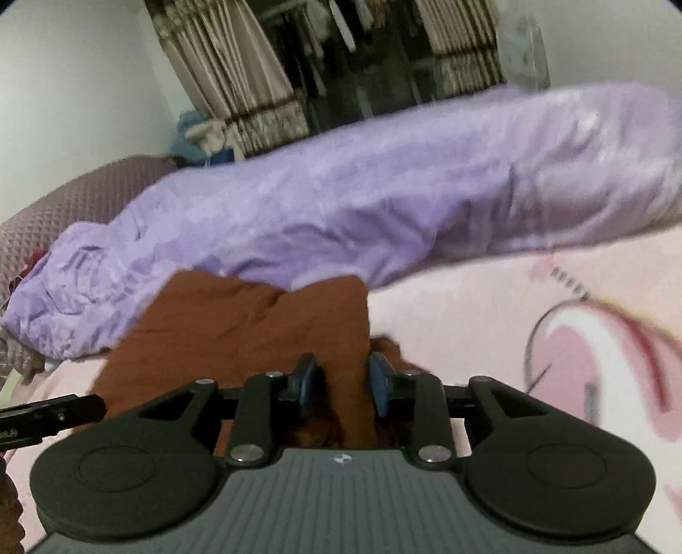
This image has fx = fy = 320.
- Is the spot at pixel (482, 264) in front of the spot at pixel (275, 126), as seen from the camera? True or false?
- true
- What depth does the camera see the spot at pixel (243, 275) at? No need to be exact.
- It's roughly 43 centimeters from the lens.
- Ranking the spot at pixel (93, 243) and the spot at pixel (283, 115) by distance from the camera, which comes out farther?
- Farther: the spot at pixel (283, 115)
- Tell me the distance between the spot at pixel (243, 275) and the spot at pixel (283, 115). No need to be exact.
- Roughly 205 centimeters in a straight line.
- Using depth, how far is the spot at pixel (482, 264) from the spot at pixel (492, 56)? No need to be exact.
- Roughly 228 centimeters in a straight line.
